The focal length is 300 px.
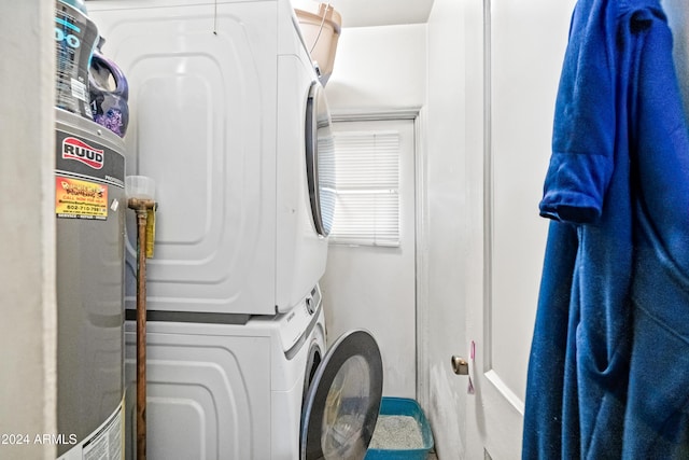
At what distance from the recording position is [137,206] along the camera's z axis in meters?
0.78

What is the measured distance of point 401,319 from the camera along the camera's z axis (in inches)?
80.6

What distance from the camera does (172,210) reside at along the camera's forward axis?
2.74 ft

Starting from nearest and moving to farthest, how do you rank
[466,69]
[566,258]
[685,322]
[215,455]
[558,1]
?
[685,322] < [566,258] < [558,1] < [215,455] < [466,69]

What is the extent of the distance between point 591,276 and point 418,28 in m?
2.03

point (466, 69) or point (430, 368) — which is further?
point (430, 368)

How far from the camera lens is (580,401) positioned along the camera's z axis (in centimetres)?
39

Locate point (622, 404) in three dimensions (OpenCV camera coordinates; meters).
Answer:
(0.33, 0.21, 0.36)

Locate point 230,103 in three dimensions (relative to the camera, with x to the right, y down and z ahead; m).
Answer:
(-0.31, -0.35, 0.82)

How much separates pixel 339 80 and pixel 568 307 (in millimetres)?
1900

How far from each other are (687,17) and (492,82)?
0.42 metres

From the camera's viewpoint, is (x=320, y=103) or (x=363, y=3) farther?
(x=363, y=3)

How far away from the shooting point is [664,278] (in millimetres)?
325

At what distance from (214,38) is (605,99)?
2.94 feet

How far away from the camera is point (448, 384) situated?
142cm

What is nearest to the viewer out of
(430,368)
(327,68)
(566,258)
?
(566,258)

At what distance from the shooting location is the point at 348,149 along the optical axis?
6.80 feet

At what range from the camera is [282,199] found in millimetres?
812

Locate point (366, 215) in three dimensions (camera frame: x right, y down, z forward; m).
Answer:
(0.15, -0.10, 2.06)

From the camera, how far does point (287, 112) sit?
816 mm

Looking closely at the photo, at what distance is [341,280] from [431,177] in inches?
35.6

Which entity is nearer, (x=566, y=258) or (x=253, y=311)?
(x=566, y=258)

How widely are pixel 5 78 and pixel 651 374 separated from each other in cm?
65
